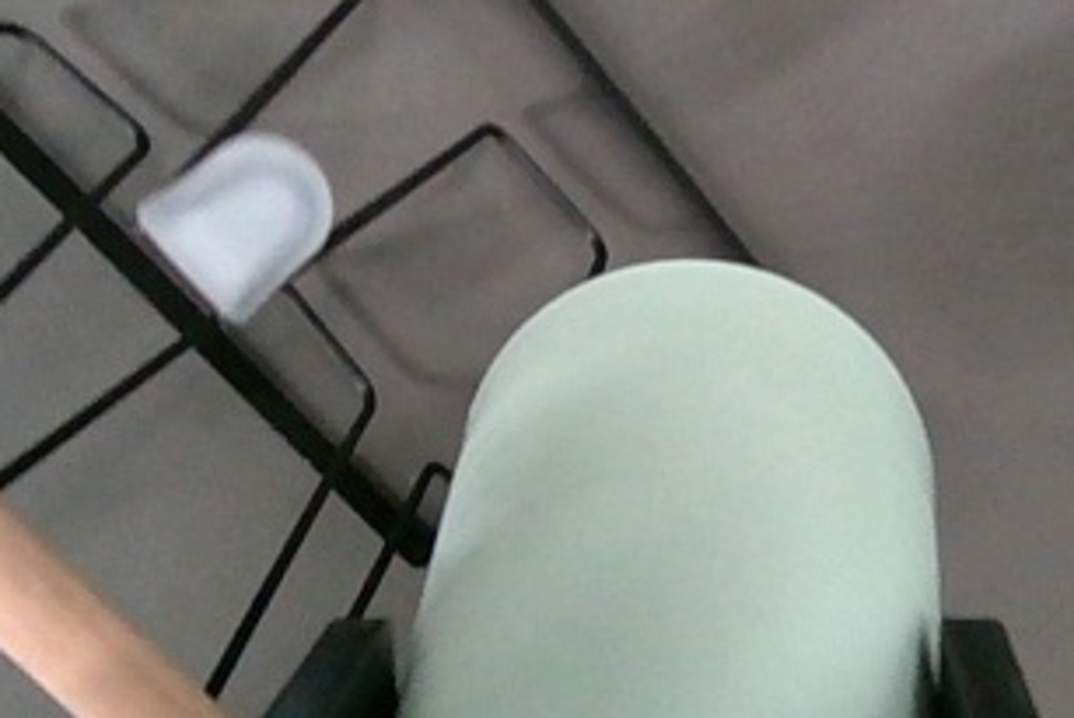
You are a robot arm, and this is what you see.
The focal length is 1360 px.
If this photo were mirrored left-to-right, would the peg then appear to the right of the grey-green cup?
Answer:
Yes
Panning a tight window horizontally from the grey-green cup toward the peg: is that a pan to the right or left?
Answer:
Left
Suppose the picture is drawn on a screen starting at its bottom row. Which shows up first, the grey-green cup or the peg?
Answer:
The grey-green cup
